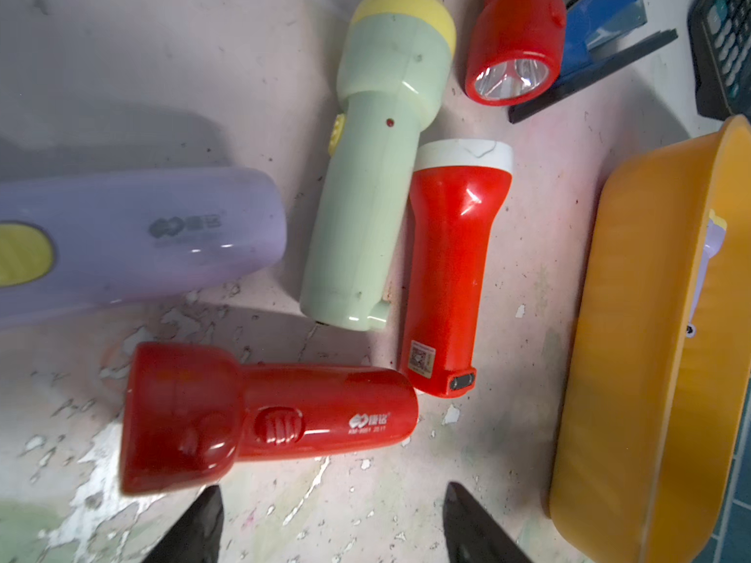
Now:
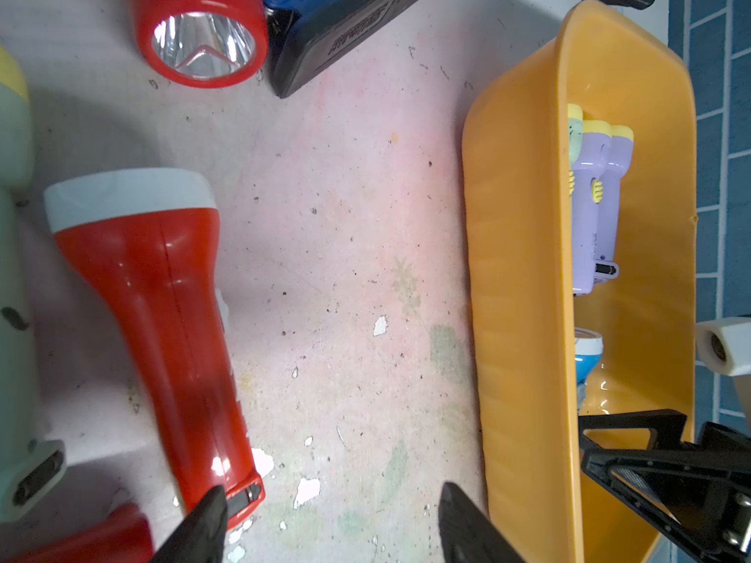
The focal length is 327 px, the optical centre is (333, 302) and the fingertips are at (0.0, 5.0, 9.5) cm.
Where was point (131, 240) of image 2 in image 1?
[484, 183]
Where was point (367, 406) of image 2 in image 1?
[498, 369]
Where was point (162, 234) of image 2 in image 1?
[498, 186]
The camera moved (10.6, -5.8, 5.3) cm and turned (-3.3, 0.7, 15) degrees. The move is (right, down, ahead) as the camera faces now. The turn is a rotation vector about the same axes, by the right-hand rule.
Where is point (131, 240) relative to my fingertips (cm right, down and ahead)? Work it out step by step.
Same point in image 1: (484, 183)
Lens distortion: small
Without the rotation = (484, 183) rotated by (3.3, -0.7, -15) degrees = (444, 126)
Shift in x = 444 - 131 = 313 px
Pixels from centre = 444 - 333 = 111 px
Depth = (focal length · move right - pixels from centre · move ahead) / shift = (327 · 10.6 - 111 · 5.3) / 313 = (3466.2 - 588.3) / 313 = 2877.9 / 313 = 9.2 cm
Right of the camera = (x - centre x) · depth / focal length = (131 - 333) · 9.2 / 327 = -5.7 cm
Down from the camera = (y - centre y) · depth / focal length = (240 - 302) · 9.2 / 327 = -1.7 cm
From the fingertips = (right, down, depth) - fingertips = (-5.7, -1.7, 9.2) - (0.0, 5.0, 9.5) = (-5.7, -6.7, -0.3) cm
Between the fingers? no
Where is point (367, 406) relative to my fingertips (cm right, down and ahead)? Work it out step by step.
Same point in image 1: (498, 369)
Lens distortion: small
Without the rotation = (498, 369) rotated by (3.3, -0.7, -15) degrees = (501, 306)
Shift in x = 501 - 367 = 134 px
Pixels from centre = 501 - 333 = 168 px
Depth = (focal length · move right - pixels from centre · move ahead) / shift = (327 · 10.6 - 168 · 5.3) / 134 = (3466.2 - 890.4) / 134 = 2575.8 / 134 = 19.2 cm
Right of the camera ≈ 2.0 cm
Down from the camera ≈ 5.7 cm
From the fingertips = (right, down, depth) - fingertips = (2.0, 5.7, 19.2) - (0.0, 5.0, 9.5) = (2.0, 0.7, 9.7) cm
Between the fingers? no
